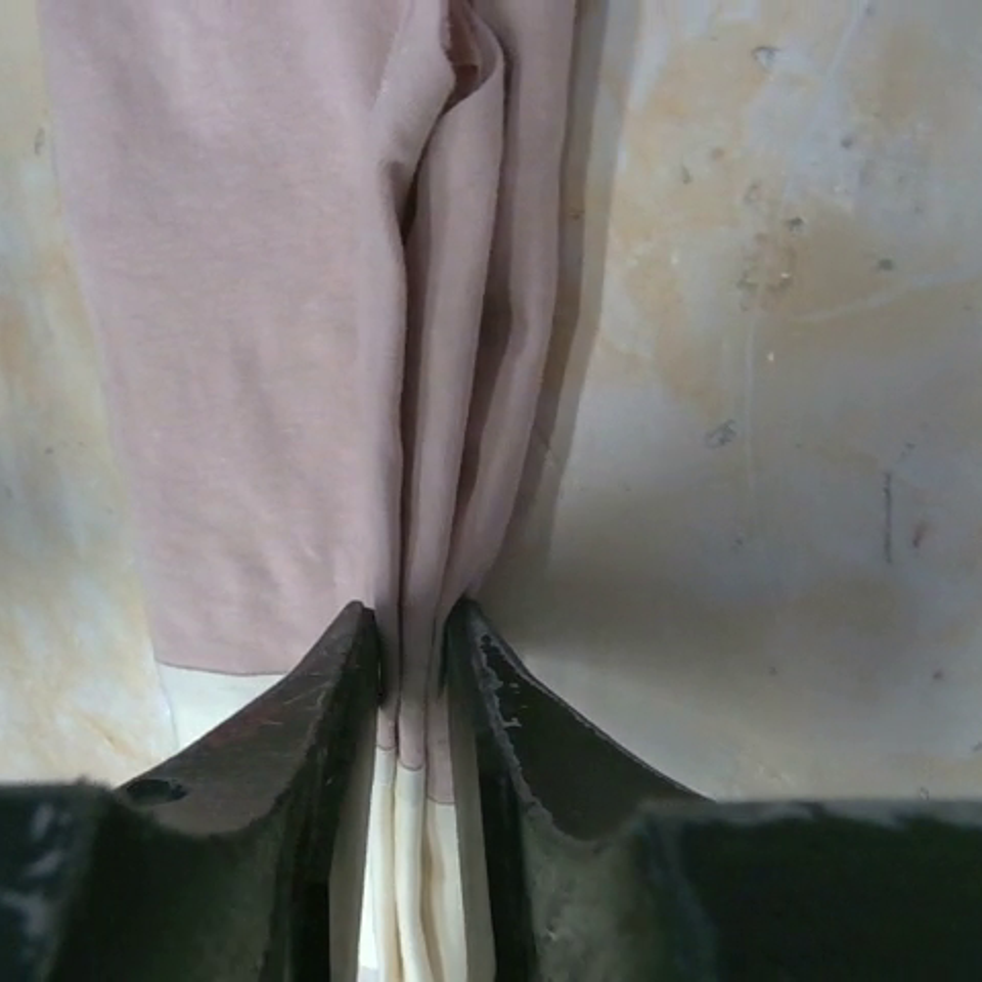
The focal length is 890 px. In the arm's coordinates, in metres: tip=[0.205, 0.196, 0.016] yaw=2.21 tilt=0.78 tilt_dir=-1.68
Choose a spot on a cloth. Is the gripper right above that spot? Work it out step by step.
Cloth: at (307, 144)
Spot straight below the gripper: (415, 618)
Error right in the picture ≈ -0.020 m
Error up in the picture ≈ 0.074 m
Picture right, in the arm's axes = (cos(yaw), sin(yaw)) = (cos(2.21), sin(2.21)) = (-0.597, 0.803)
Picture up, in the arm's axes = (-sin(yaw), cos(yaw)) = (-0.803, -0.597)
Move = error right · picture right + error up · picture up = -0.020 · (-0.597, 0.803) + 0.074 · (-0.803, -0.597) = (-0.047, -0.060) m
Goal = tip + move = (0.205, 0.196) + (-0.047, -0.060) = (0.158, 0.136) m
Length of the move = √((-0.047)² + (-0.060)²) = 0.076 m
Lined up (within 0.02 m)? 0.076 ≥ 0.02, so no
